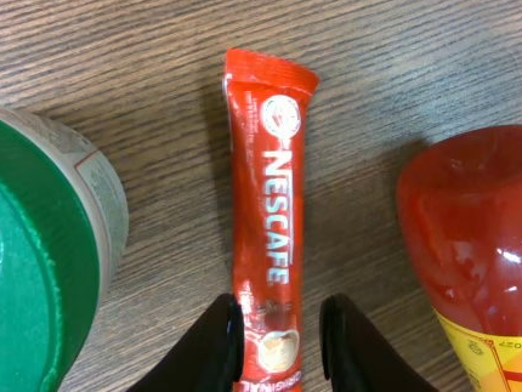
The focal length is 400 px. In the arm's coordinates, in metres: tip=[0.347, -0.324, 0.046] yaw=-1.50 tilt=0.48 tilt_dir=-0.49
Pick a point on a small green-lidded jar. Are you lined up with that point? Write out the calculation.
Small green-lidded jar: pixel (13, 211)
Where the gripper would land: (251, 264)
Offset right in the picture ≈ -0.047 m
Offset up in the picture ≈ 0.030 m
Picture right, in the arm's axes = (cos(yaw), sin(yaw)) = (cos(-1.50), sin(-1.50)) = (0.071, -0.997)
Picture up, in the arm's axes = (-sin(yaw), cos(yaw)) = (0.997, 0.071)
Move = offset right × picture right + offset up × picture up = -0.047 × (0.071, -0.997) + 0.030 × (0.997, 0.071) = (0.027, 0.049) m
New position = tip + move = (0.347, -0.324) + (0.027, 0.049) = (0.374, -0.275) m
Length of the move = √(0.027² + 0.049²) = 0.056 m
Lined up (within 0.02 m)? 0.056 ≥ 0.02, so no
